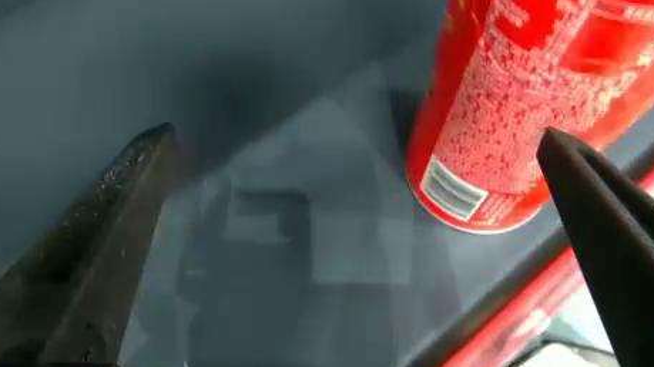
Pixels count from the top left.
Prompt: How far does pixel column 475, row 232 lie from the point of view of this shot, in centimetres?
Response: 20.7 centimetres

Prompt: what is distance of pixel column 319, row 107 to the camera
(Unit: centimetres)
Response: 23.1 centimetres

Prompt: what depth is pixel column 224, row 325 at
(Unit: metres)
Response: 0.192 metres

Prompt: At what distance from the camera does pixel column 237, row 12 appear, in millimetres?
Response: 254 millimetres

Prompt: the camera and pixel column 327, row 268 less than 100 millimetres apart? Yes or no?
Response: No

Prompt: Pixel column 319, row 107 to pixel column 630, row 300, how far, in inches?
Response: 6.6 inches

